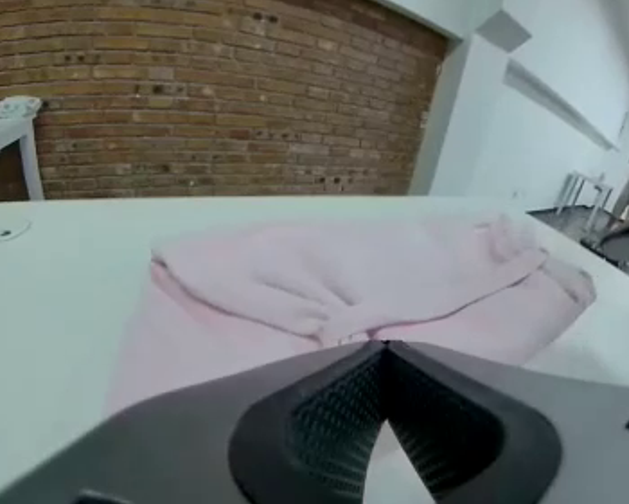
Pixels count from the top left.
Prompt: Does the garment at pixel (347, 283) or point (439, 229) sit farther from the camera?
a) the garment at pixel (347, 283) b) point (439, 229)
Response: b) point (439, 229)

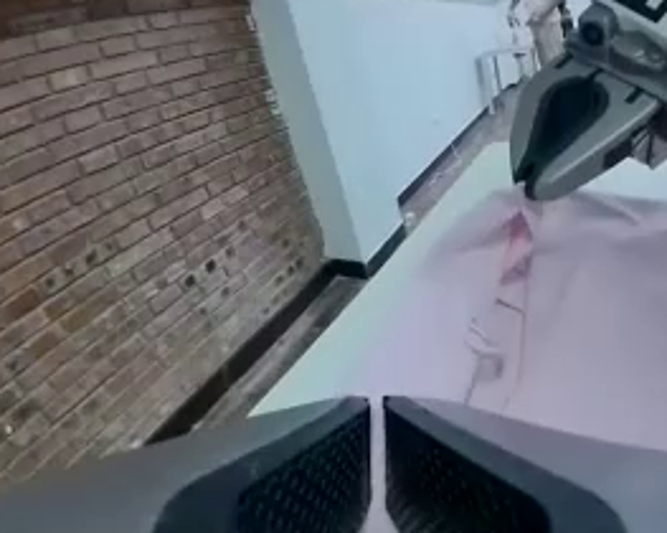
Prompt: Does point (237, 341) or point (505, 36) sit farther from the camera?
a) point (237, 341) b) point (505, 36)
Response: b) point (505, 36)

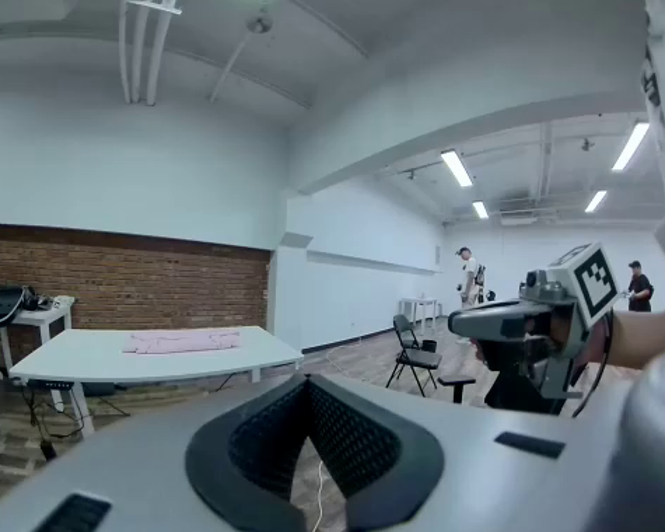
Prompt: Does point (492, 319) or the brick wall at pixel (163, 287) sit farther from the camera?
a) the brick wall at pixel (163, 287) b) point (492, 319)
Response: a) the brick wall at pixel (163, 287)

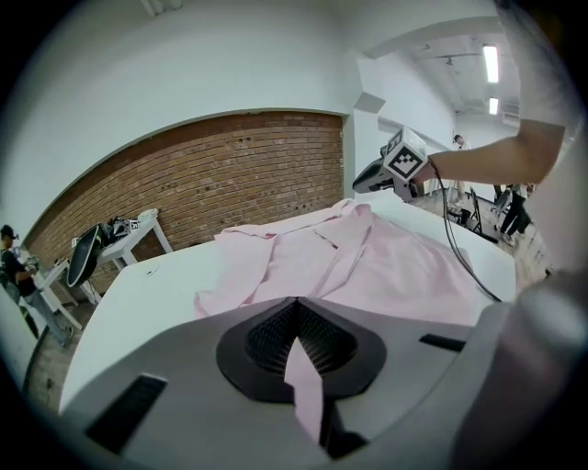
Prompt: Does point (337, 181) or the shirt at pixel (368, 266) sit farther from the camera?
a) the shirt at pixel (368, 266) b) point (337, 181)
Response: b) point (337, 181)

